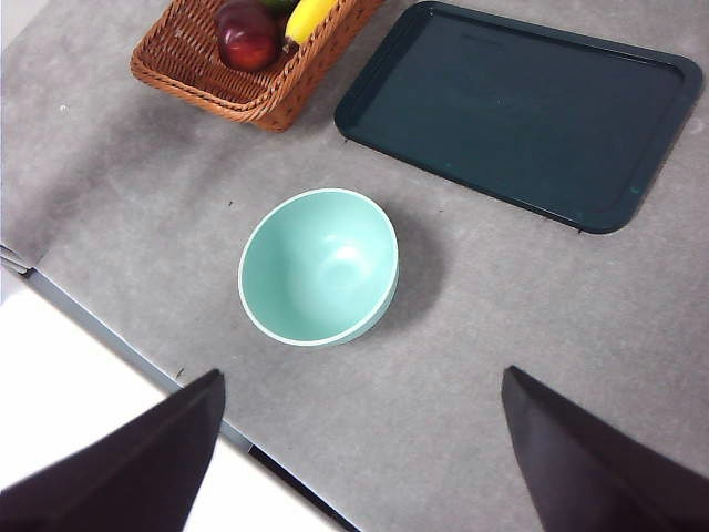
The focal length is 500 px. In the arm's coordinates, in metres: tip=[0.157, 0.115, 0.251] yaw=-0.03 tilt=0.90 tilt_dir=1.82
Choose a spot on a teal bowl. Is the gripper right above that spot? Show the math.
Teal bowl: pixel (319, 267)
Spot straight below the gripper: (478, 471)
Gap right in the picture: about -0.106 m
Gap up in the picture: about 0.148 m
Picture right, in the arm's axes = (cos(yaw), sin(yaw)) = (cos(-0.03), sin(-0.03)) = (1.000, -0.030)
Picture up, in the arm's axes = (-sin(yaw), cos(yaw)) = (0.030, 1.000)
Move = gap right * picture right + gap up * picture up = -0.106 * (1.000, -0.030) + 0.148 * (0.030, 1.000) = (-0.102, 0.151) m
Target = tip + move = (0.157, 0.115) + (-0.102, 0.151) = (0.055, 0.266) m
Distance to move = sqrt((-0.102)^2 + 0.151^2) = 0.182 m
Lined up (within 0.02 m)? 0.182 >= 0.02, so no
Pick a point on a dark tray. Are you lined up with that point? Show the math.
Dark tray: pixel (521, 111)
Spot straight below the gripper: (478, 471)
Gap right in the picture: about 0.062 m
Gap up in the picture: about 0.272 m
Picture right, in the arm's axes = (cos(yaw), sin(yaw)) = (cos(-0.03), sin(-0.03)) = (1.000, -0.030)
Picture up, in the arm's axes = (-sin(yaw), cos(yaw)) = (0.030, 1.000)
Move = gap right * picture right + gap up * picture up = 0.062 * (1.000, -0.030) + 0.272 * (0.030, 1.000) = (0.070, 0.270) m
Target = tip + move = (0.157, 0.115) + (0.070, 0.270) = (0.227, 0.385) m
Distance to move = sqrt(0.070^2 + 0.270^2) = 0.279 m
Lined up (within 0.02 m)? 0.279 >= 0.02, so no
